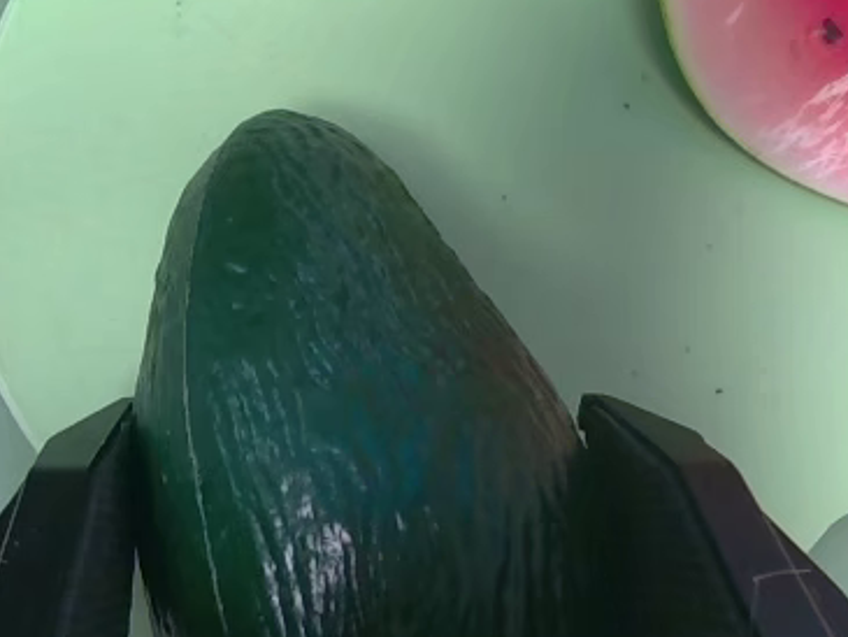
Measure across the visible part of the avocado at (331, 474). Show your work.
Real span ≈ 5.4 cm
Opposite edges: (141, 508), (576, 431)
Span in pixels = √((576 - 141)² + (508 - 431)²) = 442 px
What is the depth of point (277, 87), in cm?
14.5
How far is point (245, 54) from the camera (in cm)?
14.4
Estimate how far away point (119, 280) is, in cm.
13.9
